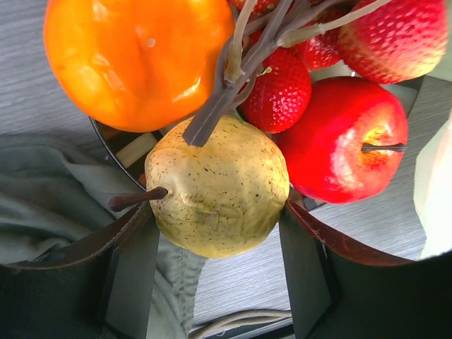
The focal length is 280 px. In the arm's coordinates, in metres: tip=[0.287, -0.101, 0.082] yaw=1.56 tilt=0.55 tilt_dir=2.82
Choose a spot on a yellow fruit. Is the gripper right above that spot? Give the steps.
Yellow fruit: at (219, 187)
Where the gripper would land: (220, 204)
Gap right in the image ~ -0.006 m
Gap up in the image ~ 0.025 m
Image right, in the arm's axes = (cos(yaw), sin(yaw)) = (cos(1.56), sin(1.56)) = (0.011, 1.000)
Image up, in the arm's axes = (-sin(yaw), cos(yaw)) = (-1.000, 0.011)
Move = gap right * image right + gap up * image up = -0.006 * (0.011, 1.000) + 0.025 * (-1.000, 0.011) = (-0.025, -0.006) m
Goal = tip + move = (0.287, -0.101) + (-0.025, -0.006) = (0.262, -0.107) m
Length of the move = sqrt((-0.025)**2 + (-0.006)**2) = 0.026 m
Lined up (within 0.02 m)? 0.026 >= 0.02, so no
